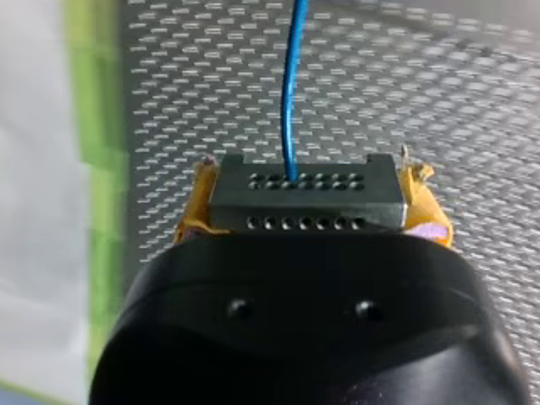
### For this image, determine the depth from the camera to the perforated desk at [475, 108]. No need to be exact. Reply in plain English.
The range from the camera to the perforated desk at [475, 108] is 41cm.

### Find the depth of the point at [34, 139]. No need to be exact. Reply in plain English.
Measured from the camera, the point at [34, 139] is 55cm away.

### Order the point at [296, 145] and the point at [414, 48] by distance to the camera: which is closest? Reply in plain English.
When the point at [296, 145] and the point at [414, 48] are compared by distance to the camera, the closer is the point at [414, 48].

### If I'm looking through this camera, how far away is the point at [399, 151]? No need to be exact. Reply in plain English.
The distance from the camera to the point at [399, 151] comes out to 45cm.

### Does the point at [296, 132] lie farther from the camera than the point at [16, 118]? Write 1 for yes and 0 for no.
0

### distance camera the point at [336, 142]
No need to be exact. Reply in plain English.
The distance from the camera to the point at [336, 142] is 46cm.

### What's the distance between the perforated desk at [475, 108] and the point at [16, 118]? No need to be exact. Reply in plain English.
The estimated distance from the point at [16, 118] to the perforated desk at [475, 108] is 45cm.

